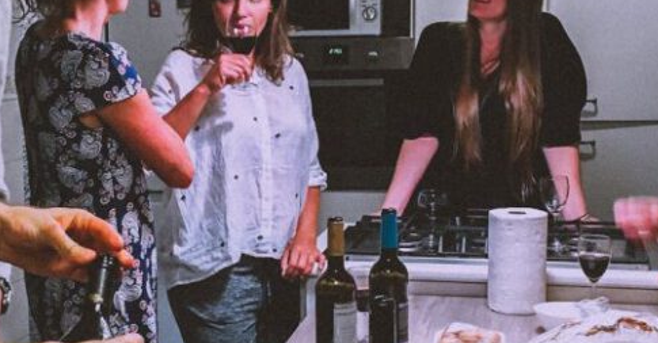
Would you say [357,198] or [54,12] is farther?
[357,198]

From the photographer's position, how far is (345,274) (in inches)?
61.4

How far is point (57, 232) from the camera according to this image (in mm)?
1262

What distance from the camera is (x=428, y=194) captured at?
265cm

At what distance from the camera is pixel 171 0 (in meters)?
3.88

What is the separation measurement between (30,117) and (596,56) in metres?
2.27

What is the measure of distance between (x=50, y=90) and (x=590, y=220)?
1.51 m

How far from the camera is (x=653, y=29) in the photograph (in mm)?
3662

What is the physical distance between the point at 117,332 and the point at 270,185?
770 mm

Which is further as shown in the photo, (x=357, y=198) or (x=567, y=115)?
(x=357, y=198)

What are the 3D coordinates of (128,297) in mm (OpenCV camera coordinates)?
(-446, 280, 2159)

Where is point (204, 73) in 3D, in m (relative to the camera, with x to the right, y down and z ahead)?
(-0.35, -0.27, 2.75)

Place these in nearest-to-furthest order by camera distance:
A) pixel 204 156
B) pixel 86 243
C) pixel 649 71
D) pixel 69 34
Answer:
pixel 86 243 < pixel 69 34 < pixel 204 156 < pixel 649 71

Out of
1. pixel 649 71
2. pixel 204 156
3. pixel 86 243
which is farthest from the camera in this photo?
pixel 649 71

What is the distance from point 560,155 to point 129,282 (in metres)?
1.47

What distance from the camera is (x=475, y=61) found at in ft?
9.95

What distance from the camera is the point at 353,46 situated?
12.3 ft

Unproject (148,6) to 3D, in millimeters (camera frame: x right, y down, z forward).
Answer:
(-725, -665, 3912)

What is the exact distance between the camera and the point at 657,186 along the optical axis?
3.69 m

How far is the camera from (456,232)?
2623 millimetres

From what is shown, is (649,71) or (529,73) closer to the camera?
(529,73)

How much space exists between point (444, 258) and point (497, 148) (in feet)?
2.41

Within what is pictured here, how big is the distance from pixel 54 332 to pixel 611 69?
235 centimetres
